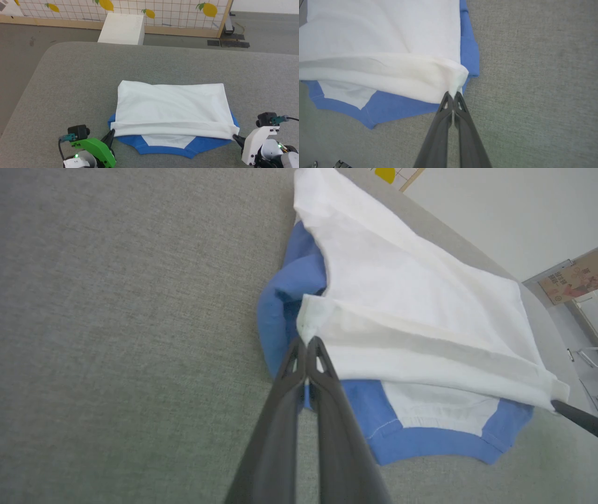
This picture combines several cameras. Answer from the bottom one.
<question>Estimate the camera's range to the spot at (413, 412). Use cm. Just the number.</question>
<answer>19.0</answer>
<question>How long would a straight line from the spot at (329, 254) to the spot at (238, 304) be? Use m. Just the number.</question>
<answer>0.078</answer>
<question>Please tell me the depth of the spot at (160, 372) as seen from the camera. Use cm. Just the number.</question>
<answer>11.4</answer>
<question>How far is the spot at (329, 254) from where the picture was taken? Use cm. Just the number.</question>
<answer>17.1</answer>
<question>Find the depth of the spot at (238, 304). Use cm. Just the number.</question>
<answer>14.4</answer>
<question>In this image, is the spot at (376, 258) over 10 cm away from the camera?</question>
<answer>yes</answer>
